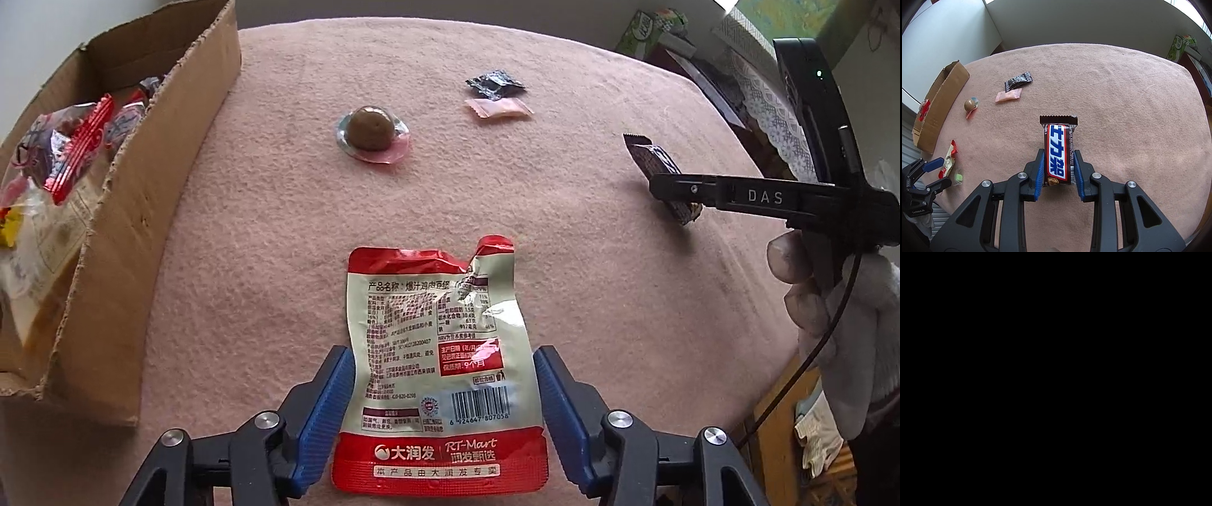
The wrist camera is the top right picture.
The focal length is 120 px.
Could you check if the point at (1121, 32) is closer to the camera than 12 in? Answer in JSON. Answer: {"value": false}
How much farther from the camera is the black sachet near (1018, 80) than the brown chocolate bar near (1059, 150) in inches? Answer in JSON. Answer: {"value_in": 3.0}
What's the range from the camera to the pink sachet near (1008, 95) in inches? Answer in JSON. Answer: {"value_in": 7.0}
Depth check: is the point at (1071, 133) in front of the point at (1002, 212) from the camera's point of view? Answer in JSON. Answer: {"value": false}
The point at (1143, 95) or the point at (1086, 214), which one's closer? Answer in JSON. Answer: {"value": "point at (1086, 214)"}
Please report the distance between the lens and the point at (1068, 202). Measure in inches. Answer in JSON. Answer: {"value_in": 4.2}
